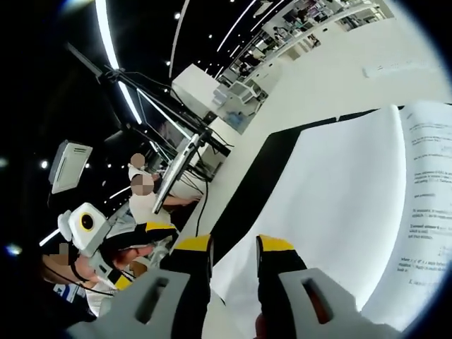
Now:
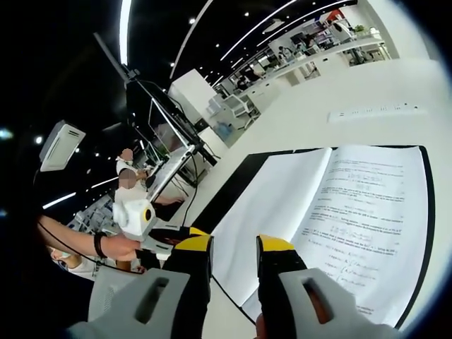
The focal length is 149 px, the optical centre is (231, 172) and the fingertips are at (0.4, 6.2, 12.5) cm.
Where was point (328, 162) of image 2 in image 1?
[403, 126]
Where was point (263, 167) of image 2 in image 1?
[299, 144]
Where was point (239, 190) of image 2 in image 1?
[275, 175]
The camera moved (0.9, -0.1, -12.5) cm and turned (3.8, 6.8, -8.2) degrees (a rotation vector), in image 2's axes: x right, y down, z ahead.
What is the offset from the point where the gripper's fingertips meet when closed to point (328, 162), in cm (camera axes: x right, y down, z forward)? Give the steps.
Match in image 1: (403, 126)
Lens distortion: too large to triangulate
Depth: about 21.8 cm
Right of the camera: about 16.7 cm
Down from the camera: about -1.7 cm
From the fingertips = (right, down, depth) - fingertips = (16.7, -1.7, 21.8) - (0.4, 6.2, 12.5) = (16.3, -7.9, 9.3) cm
Between the fingers? no
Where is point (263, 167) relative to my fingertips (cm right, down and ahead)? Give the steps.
Match in image 1: (299, 144)
Lens distortion: too large to triangulate
Depth: about 36.9 cm
Right of the camera = (x - centre x) * depth / focal length = (263 - 231) * 36.9 / 149 = 7.9 cm
Down from the camera = (y - centre y) * depth / focal length = (167 - 172) * 36.9 / 149 = -1.2 cm
From the fingertips = (right, down, depth) - fingertips = (7.9, -1.2, 36.9) - (0.4, 6.2, 12.5) = (7.5, -7.4, 24.4) cm
Between the fingers? no
